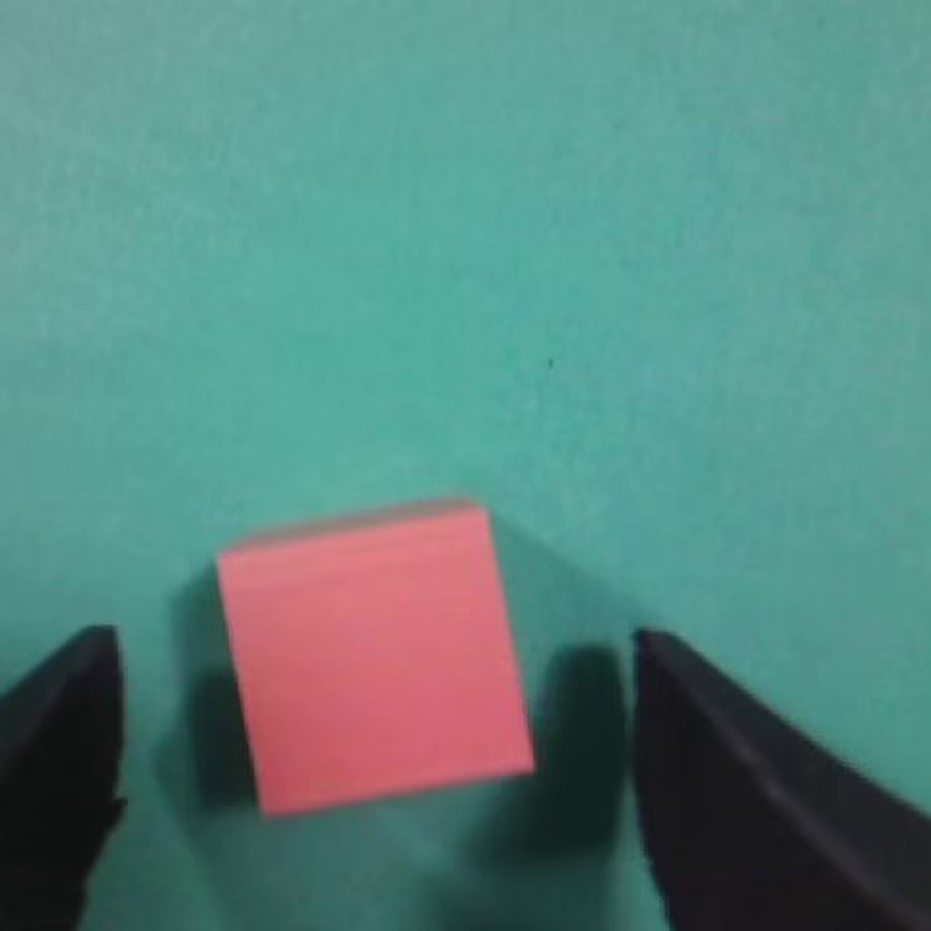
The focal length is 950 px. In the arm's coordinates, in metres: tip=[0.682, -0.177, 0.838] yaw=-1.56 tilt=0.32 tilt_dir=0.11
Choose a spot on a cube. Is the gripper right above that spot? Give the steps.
Cube: at (371, 654)
Where the gripper would land: (371, 630)
Offset right in the picture ≈ 0.000 m
Offset up in the picture ≈ 0.001 m
Picture right, in the arm's axes = (cos(yaw), sin(yaw)) = (cos(-1.56), sin(-1.56)) = (0.011, -1.000)
Picture up, in the arm's axes = (-sin(yaw), cos(yaw)) = (1.000, 0.011)
Move = offset right × picture right + offset up × picture up = 0.000 × (0.011, -1.000) + 0.001 × (1.000, 0.011) = (0.001, 0.000) m
Goal = tip + move = (0.682, -0.177) + (0.001, 0.000) = (0.683, -0.177) m
Length of the move = √(0.001² + 0.000²) = 0.001 m
Lined up (within 0.02 m)? 0.001 < 0.02, so yes
